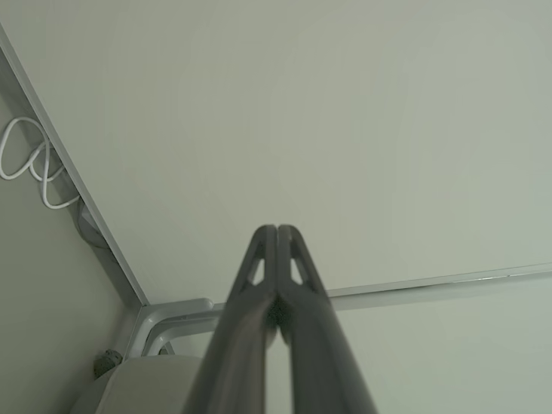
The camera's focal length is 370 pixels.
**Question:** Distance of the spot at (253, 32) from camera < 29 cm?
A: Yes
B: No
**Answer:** B

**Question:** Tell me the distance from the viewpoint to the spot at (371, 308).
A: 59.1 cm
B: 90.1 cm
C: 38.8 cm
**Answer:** B

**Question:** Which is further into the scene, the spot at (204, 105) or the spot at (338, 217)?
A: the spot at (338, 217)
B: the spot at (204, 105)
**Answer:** A

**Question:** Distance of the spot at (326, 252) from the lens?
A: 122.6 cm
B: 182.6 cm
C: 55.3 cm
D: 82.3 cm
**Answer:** D

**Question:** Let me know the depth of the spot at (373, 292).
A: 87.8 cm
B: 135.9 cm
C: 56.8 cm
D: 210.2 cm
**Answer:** A

